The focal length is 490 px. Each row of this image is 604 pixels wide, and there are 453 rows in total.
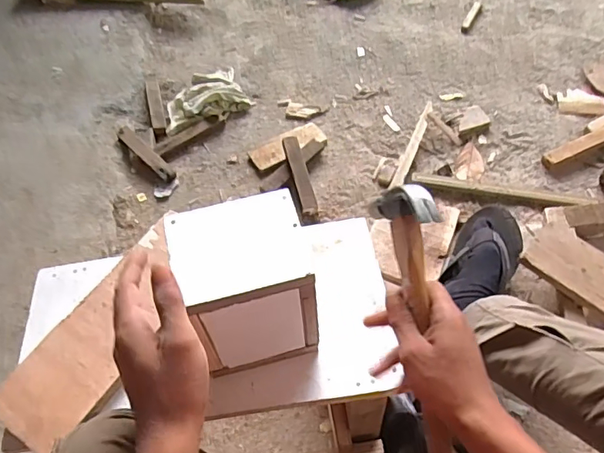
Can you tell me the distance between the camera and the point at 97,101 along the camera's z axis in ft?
3.859

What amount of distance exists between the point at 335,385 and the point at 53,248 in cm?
66.0

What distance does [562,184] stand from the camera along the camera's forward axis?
98.0 cm

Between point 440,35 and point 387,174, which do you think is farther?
point 440,35

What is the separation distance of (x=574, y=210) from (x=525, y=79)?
0.432 m

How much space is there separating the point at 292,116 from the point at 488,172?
0.449 metres

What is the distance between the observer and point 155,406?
34.1cm

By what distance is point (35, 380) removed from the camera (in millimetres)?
524

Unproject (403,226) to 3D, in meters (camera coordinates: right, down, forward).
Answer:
(0.093, 0.000, 0.452)

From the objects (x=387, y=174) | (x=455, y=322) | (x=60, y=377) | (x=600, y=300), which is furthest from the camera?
(x=387, y=174)

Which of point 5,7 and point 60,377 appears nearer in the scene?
point 60,377

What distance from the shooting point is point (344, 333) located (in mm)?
554

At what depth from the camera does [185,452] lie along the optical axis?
0.333 m

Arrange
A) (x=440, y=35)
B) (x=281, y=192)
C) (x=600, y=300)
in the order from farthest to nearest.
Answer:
(x=440, y=35) > (x=600, y=300) > (x=281, y=192)

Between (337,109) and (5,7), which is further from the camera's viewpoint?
(5,7)

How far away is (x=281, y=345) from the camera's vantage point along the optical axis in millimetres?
523

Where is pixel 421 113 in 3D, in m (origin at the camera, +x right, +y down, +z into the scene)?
(0.266, -0.251, 1.094)

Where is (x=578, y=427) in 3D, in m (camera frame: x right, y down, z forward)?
(0.303, 0.220, 0.539)

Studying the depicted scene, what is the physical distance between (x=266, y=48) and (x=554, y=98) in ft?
2.335

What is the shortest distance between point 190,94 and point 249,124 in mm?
177

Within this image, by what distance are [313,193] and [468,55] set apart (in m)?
0.582

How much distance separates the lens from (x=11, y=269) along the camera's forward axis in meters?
0.898

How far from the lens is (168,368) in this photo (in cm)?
34.3
